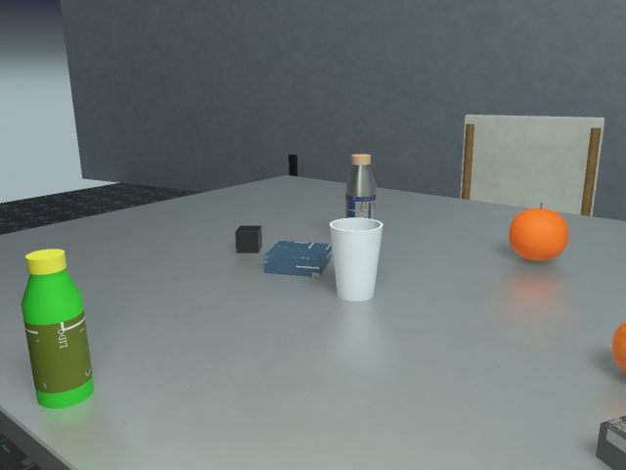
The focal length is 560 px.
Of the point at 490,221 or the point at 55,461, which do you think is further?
the point at 490,221

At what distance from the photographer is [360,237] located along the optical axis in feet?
2.215

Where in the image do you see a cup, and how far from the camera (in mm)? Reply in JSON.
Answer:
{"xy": [355, 257], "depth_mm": 685}

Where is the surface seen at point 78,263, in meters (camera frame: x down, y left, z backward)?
(0.044, 0.361, -0.863)

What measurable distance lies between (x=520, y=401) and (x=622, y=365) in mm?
107

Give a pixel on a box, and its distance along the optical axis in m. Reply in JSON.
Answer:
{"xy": [297, 258], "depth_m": 0.793}

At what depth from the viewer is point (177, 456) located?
0.423 metres

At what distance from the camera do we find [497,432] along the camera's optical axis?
0.447m

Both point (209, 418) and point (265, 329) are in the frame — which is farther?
point (265, 329)

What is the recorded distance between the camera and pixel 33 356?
47.7cm

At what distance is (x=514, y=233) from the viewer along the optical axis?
0.835 metres

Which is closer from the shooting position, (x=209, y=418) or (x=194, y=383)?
(x=209, y=418)

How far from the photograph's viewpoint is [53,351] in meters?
0.472

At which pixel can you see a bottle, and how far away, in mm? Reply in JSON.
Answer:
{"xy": [56, 332], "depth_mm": 469}

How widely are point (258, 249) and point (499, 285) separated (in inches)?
14.60

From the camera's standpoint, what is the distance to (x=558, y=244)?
811 millimetres

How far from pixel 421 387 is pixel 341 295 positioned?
8.68 inches

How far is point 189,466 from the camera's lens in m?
0.412

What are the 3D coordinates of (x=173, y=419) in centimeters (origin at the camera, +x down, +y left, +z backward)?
(15.4, 11.7, -46.9)

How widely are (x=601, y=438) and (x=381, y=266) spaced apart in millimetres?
448

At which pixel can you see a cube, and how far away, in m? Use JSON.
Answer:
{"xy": [248, 239], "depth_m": 0.897}
